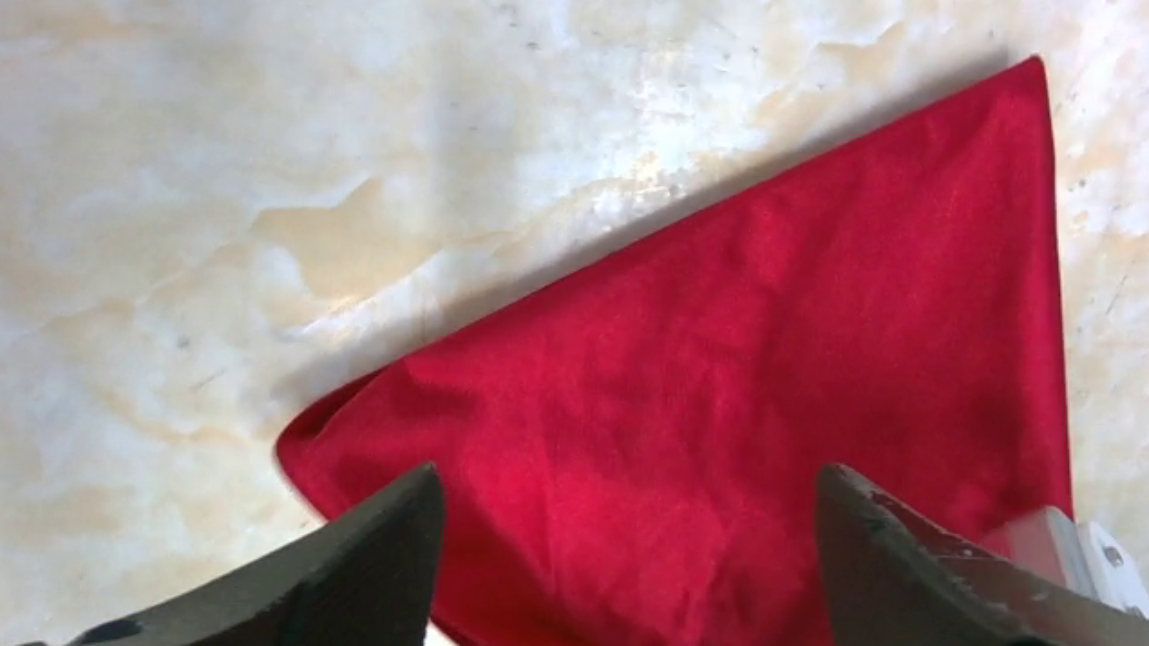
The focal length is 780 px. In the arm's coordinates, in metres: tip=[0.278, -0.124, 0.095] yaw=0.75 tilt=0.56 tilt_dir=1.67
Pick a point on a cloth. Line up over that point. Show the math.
Cloth: pixel (822, 328)
Going straight down, the gripper lands at: (531, 346)
Error right in the picture ≈ 0.096 m
Error up in the picture ≈ -0.009 m, ignoring height (the point only appears above the landing spot because of the viewpoint)
Picture right, in the arm's axes = (cos(yaw), sin(yaw)) = (cos(0.75), sin(0.75)) = (0.732, 0.682)
Picture up, in the arm's axes = (-sin(yaw), cos(yaw)) = (-0.682, 0.732)
Move = error right × picture right + error up × picture up = 0.096 × (0.732, 0.682) + (-0.009) × (-0.682, 0.732) = (0.076, 0.059) m
New position = tip + move = (0.278, -0.124) + (0.076, 0.059) = (0.354, -0.065) m
Distance to move = √(0.076² + 0.059²) = 0.096 m
Lined up to begin with (within 0.02 m)? 0.096 ≥ 0.02, so no
